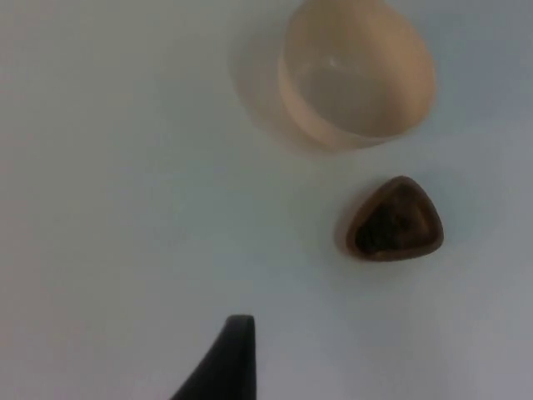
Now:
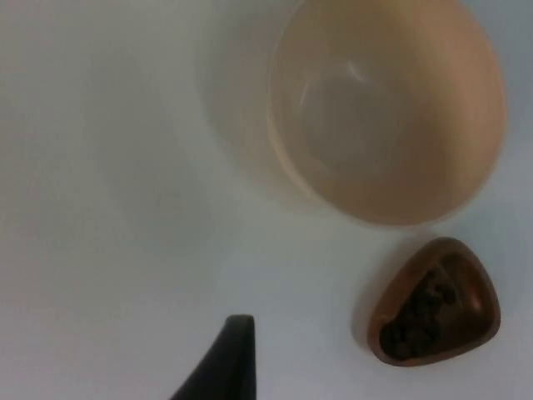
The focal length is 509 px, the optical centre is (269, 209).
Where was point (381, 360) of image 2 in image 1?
[357, 255]
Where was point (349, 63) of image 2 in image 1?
[331, 61]
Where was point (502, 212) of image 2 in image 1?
[442, 172]
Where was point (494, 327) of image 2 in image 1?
[439, 240]
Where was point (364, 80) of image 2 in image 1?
[341, 73]
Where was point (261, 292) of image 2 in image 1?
[267, 202]
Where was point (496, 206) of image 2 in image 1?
[438, 168]
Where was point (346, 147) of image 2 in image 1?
[329, 114]
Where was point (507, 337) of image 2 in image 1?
[452, 260]
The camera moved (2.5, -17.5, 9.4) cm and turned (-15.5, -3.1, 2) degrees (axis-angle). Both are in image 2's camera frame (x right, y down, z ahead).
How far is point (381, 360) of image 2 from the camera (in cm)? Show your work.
In image 1: (357, 255)
Lens distortion: small
With the camera's turn undone = (357, 255) rotated by (15.5, 3.1, -2) degrees = (386, 112)
Disparity in y = 112 - 360 = -248 px
Pixels from centre = 112 - 209 = -97 px
Depth = (focal length * move down - pixels from centre * move ahead) / disparity = (509 * (-17.5) - (-97) * 9.4) / (-248) = (-8907.5 - (-911.8)) / (-248) = -7995.7 / (-248) = 32.2 cm
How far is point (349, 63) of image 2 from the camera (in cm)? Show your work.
In image 1: (331, 61)
Lens distortion: small
With the camera's turn undone = (331, 61) rotated by (15.5, 3.1, -2) degrees = (361, -111)
Disparity in y = -111 - 63 = -174 px
Pixels from centre = -111 - 209 = -320 px
Depth = (focal length * move down - pixels from centre * move ahead) / disparity = (509 * (-17.5) - (-320) * 9.4) / (-174) = (-8907.5 - (-3008)) / (-174) = -5899.5 / (-174) = 33.9 cm
